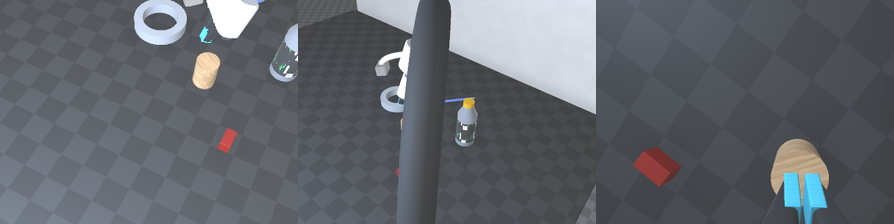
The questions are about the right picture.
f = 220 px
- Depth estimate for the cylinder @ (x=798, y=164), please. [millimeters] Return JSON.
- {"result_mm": 158}
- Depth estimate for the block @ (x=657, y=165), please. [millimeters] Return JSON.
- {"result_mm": 220}
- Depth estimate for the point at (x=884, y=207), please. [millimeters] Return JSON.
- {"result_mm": 197}
